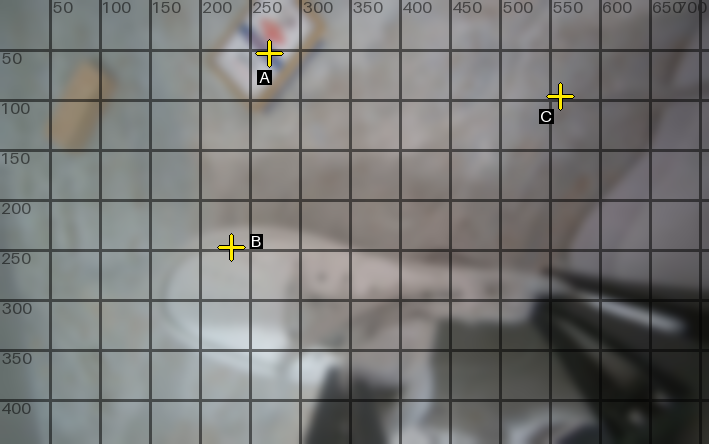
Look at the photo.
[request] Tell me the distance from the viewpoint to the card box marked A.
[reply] About 20.3 centimetres.
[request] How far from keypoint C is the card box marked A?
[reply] About 24.3 centimetres.
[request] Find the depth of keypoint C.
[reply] About 20.5 centimetres.
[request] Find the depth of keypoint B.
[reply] About 17.3 centimetres.
